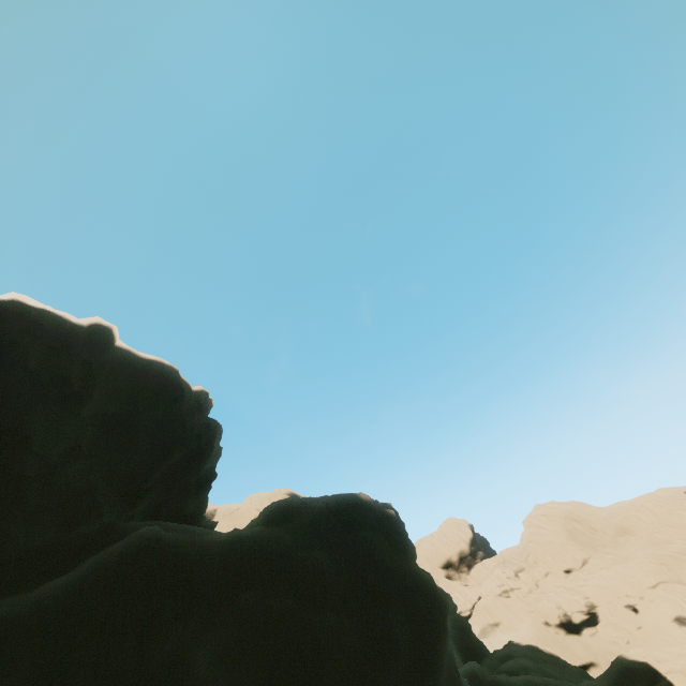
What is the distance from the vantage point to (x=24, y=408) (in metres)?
21.5

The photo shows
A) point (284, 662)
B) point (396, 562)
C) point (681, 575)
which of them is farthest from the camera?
point (681, 575)

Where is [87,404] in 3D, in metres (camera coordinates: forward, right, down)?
(27.67, -20.62, 4.97)

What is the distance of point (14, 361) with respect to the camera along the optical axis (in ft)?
73.9

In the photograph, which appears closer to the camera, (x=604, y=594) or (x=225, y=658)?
(x=225, y=658)

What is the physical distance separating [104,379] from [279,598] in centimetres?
2403

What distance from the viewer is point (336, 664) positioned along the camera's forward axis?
43.5ft

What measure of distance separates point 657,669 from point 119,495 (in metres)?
35.5

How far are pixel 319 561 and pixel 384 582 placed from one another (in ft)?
11.1

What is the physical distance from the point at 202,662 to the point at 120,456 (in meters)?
18.0

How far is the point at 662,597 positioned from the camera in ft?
141

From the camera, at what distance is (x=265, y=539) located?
67.3ft

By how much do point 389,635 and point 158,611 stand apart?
10665mm

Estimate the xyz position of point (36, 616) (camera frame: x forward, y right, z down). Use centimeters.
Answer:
(1522, -1358, 1215)

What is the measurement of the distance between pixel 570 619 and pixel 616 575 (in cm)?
905

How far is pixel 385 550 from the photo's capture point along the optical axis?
62.2ft

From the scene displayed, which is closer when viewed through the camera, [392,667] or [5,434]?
[392,667]

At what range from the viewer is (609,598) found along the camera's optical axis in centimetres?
4756

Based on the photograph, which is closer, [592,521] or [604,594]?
[604,594]

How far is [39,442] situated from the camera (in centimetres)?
2230

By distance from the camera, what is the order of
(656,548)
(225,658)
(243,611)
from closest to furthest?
(225,658)
(243,611)
(656,548)

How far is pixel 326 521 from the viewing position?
2197cm

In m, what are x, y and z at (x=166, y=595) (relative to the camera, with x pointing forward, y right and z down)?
(16.67, -8.57, 12.27)
